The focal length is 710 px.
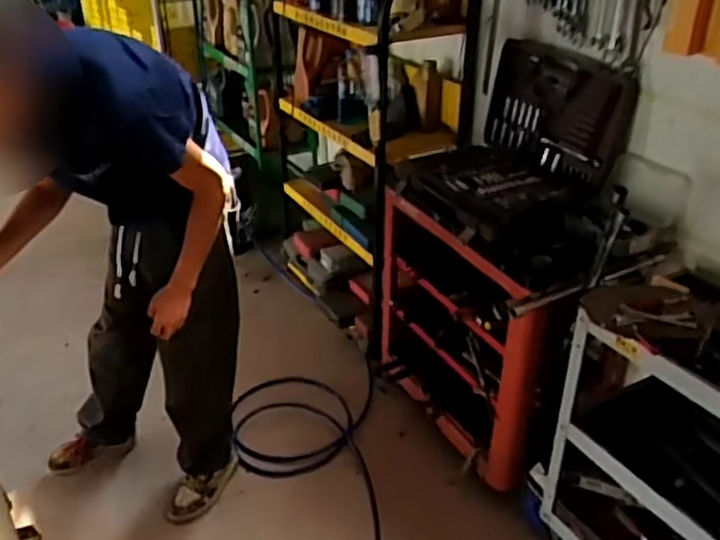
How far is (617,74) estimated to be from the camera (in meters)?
1.573

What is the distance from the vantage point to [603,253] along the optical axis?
1487mm

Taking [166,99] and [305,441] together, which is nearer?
[166,99]

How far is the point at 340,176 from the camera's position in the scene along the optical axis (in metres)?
2.375

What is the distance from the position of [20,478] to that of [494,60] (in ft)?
7.020

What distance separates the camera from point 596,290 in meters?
1.481

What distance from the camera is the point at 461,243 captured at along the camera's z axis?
1.647 metres

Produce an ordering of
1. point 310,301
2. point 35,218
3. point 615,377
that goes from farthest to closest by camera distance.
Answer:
1. point 310,301
2. point 615,377
3. point 35,218

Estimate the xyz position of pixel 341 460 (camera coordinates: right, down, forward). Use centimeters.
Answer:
(-5.4, 54.7, 202.8)

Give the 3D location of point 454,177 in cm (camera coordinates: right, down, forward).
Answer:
(22.9, -22.5, 174.0)

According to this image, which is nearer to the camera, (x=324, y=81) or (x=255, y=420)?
(x=255, y=420)

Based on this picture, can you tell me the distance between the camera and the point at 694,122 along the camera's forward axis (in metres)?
1.410

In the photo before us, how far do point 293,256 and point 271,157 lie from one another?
414mm

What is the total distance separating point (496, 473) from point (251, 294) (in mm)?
1270

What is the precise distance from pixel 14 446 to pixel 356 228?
1.473m

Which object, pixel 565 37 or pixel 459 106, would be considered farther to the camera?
pixel 459 106

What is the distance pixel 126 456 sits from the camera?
196.5cm

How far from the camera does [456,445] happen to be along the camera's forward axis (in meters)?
1.947

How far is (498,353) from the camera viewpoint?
1712 mm

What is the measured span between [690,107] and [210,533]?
1498 millimetres

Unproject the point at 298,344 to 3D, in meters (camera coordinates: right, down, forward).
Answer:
(-0.237, 0.287, 2.729)

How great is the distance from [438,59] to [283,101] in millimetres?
637

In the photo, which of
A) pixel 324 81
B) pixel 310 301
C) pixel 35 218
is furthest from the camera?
pixel 310 301
